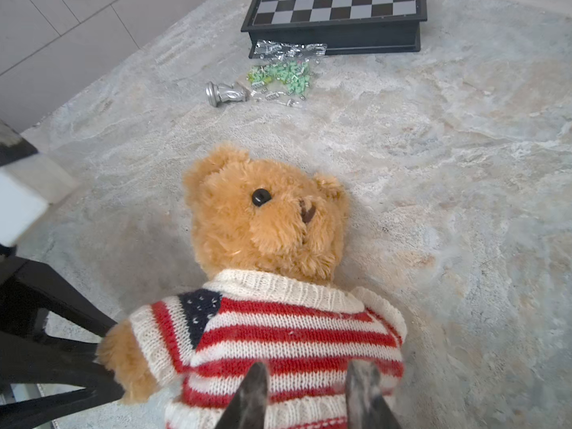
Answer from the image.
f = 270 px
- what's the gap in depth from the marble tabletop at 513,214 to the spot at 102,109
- Approximately 19.7cm.
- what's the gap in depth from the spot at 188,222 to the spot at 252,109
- Approximately 6.3cm.
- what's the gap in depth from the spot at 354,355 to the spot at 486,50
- Approximately 18.6cm.
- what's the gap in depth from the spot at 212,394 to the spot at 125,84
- Approximately 32.2cm.
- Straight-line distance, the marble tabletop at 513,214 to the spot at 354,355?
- Approximately 21.0cm.
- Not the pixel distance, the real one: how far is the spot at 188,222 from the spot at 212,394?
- Approximately 20.5cm.
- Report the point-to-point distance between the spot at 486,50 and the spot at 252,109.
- Approximately 31.5cm.
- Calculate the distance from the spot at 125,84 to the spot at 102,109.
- Approximately 5.4cm.
